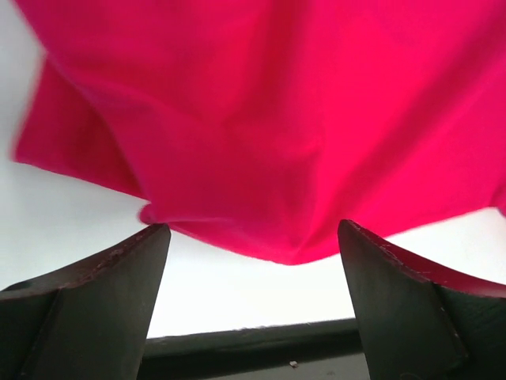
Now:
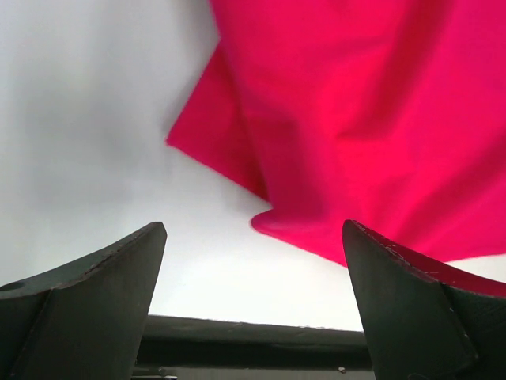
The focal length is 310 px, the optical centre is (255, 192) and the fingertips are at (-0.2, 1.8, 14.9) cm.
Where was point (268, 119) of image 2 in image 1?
[125, 115]
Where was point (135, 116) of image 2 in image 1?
out of view
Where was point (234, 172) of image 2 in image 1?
[103, 176]
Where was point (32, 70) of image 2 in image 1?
out of view
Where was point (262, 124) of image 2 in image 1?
[120, 121]
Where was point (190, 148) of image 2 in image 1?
[43, 159]
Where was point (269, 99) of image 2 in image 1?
[121, 92]
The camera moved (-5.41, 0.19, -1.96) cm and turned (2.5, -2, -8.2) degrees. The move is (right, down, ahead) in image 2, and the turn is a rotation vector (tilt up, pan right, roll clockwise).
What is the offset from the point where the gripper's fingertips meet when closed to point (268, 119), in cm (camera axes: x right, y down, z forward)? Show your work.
Match in image 1: (125, 115)
Lens distortion: small
Corrected for the turn = (125, 115) rotated by (-2.5, 2, 8.2) degrees = (150, 114)
Disparity in x = 150 - 268 = -118 px
Pixels from centre = 150 - 255 = -105 px
Depth = (focal length * move right - pixels from centre * move ahead) / disparity = (310 * (-5.41) - (-105) * (-1.96)) / (-118) = (-1677.1 - 205.8) / (-118) = -1882.9 / (-118) = 16.0 cm
Right of the camera = (x - centre x) * depth / focal length = (268 - 255) * 16.0 / 310 = 0.7 cm
Down from the camera = (y - centre y) * depth / focal length = (119 - 192) * 16.0 / 310 = -3.8 cm
From the fingertips = (right, down, depth) - fingertips = (0.7, -3.8, 16.0) - (-0.2, 1.8, 14.9) = (0.9, -5.6, 1.1) cm
Would the fingertips close on that exact spot? no
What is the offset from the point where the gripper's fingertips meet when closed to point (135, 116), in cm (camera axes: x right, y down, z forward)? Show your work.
Match in image 1: out of view, so can't triangulate
Depth: about 15.3 cm
Right of the camera = (x - centre x) * depth / focal length = (135 - 255) * 15.3 / 310 = -5.9 cm
Down from the camera = (y - centre y) * depth / focal length = (116 - 192) * 15.3 / 310 = -3.8 cm
From the fingertips = (right, down, depth) - fingertips = (-5.9, -3.8, 15.3) - (-0.2, 1.8, 14.9) = (-5.7, -5.6, 0.4) cm
Would the fingertips close on that exact spot? no
